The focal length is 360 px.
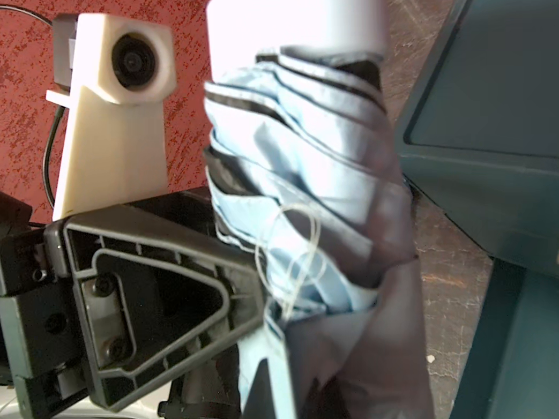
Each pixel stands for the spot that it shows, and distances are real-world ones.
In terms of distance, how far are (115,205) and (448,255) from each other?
35.5cm

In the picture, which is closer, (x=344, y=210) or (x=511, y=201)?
(x=344, y=210)

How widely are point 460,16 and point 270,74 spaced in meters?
0.17

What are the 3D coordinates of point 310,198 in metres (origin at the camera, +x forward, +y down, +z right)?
(0.086, -0.003, 0.007)

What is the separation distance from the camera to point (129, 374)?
129 mm

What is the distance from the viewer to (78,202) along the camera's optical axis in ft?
0.47

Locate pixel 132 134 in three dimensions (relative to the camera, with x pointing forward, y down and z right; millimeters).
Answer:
(156, -31, -63)

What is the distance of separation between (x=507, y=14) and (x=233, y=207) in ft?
0.60

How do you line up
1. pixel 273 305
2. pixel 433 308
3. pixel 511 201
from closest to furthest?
pixel 273 305, pixel 511 201, pixel 433 308

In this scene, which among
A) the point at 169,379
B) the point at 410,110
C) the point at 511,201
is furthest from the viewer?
the point at 410,110

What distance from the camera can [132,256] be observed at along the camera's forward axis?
0.412 ft

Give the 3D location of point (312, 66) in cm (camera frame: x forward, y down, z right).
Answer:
(8.5, -3.3, 0.8)

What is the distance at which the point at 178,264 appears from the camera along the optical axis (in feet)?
0.39

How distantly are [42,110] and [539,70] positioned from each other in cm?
62.1

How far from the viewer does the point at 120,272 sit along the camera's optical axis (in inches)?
5.16

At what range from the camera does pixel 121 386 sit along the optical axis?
13.5 cm

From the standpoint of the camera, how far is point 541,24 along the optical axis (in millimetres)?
161

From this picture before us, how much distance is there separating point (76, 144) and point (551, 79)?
0.20 meters

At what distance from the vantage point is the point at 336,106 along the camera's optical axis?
8.4cm

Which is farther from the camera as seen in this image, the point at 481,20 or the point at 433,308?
the point at 433,308

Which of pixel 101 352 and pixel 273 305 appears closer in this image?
pixel 273 305

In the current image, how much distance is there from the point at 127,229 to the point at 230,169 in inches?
1.94

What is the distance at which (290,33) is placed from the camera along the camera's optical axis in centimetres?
8.8
